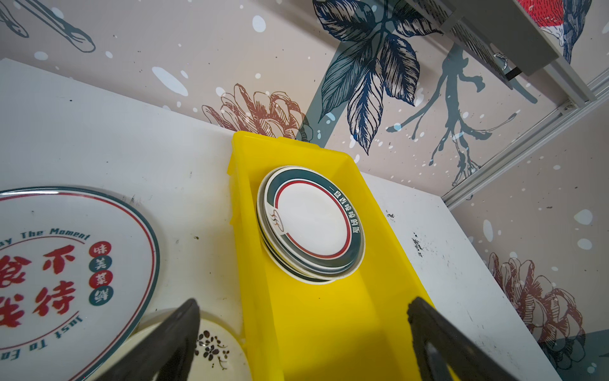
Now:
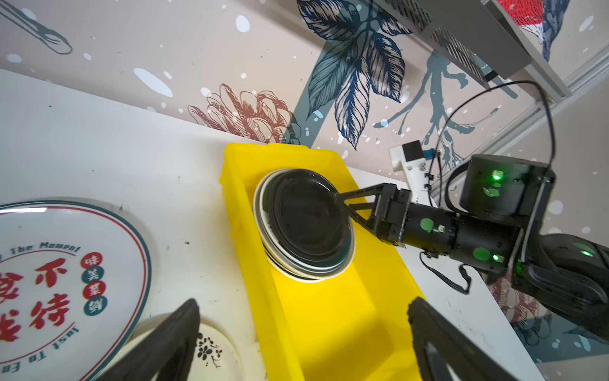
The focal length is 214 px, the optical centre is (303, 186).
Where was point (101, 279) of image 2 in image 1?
[108, 269]
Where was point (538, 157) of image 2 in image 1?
[562, 164]
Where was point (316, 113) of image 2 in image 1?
[328, 116]
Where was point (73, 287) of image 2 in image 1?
[80, 275]
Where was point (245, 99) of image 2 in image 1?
[258, 100]
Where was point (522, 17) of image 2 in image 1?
[542, 18]
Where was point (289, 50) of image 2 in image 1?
[303, 51]
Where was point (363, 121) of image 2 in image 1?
[376, 124]
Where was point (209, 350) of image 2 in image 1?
[216, 351]
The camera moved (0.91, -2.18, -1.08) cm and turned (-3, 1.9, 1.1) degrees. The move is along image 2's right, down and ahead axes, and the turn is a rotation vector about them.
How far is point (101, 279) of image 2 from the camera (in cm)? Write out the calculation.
In image 1: (108, 269)
Lens distortion: small
With the camera's turn undone = (108, 269) rotated by (3, -1.9, -1.1) degrees = (100, 263)
Disparity in y = 263 - 279 = -16 px
Pixels from centre = 263 - 186 = 77 px
Depth = (focal length * move down - pixels from centre * move ahead) / disparity = (214 * (-2.18) - 77 * (-1.08)) / (-16) = (-466.52 - (-83.16)) / (-16) = -383.36 / (-16) = 24.0 cm
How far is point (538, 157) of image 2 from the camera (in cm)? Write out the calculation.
In image 1: (562, 164)
Lens distortion: small
With the camera's turn undone = (562, 164) rotated by (3, -1.9, -1.1) degrees = (546, 149)
Disparity in x = 546 - 538 = 8 px, too small to triangulate
Depth ≈ 60.7 cm
